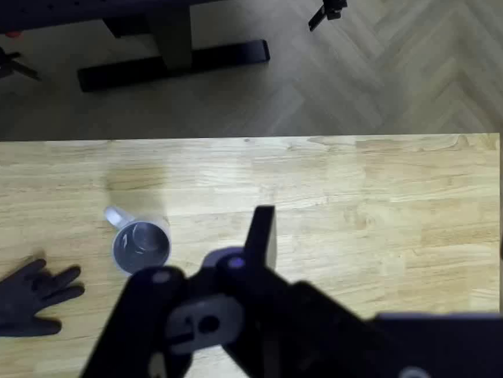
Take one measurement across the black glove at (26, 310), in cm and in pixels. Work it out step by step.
Actual size ≈ 11.5 cm
Endpoints: (5, 276), (43, 336)
Size in pixels = √((43 − 5)² + (336 − 276)²) = 71 px
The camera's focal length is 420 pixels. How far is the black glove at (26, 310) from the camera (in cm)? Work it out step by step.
Depth = focal length × actual size / size in pixels = 420 × 11.5 / 71 = 68.0 cm
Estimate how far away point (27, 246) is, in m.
0.699
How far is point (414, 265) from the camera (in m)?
0.898
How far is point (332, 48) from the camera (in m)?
1.540
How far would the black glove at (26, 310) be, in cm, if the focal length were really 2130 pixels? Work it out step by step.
Depth = focal length × actual size / size in pixels = 2130 × 11.5 / 71 = 345.0 cm
